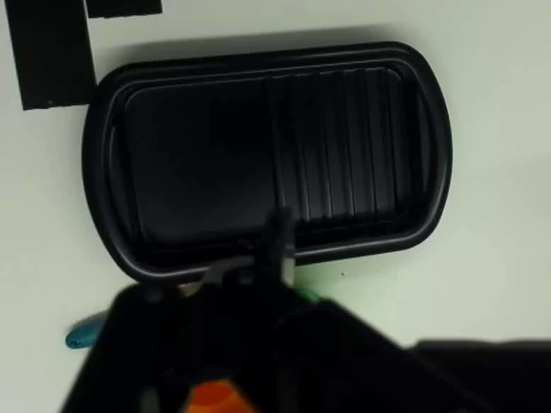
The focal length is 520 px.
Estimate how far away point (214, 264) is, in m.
0.372
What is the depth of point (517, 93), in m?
0.420
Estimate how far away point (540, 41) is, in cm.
41.8
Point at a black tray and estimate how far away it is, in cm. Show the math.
Pixel: (202, 158)
Edge pixels: (83, 179), (451, 148)
Apparent size = sqrt((451 - 83)^2 + (179 - 148)^2) = 369 px
Real size: about 26.3 cm
Depth = focal length * real size / apparent size = 520 * 26.3 / 369 = 37.1 cm
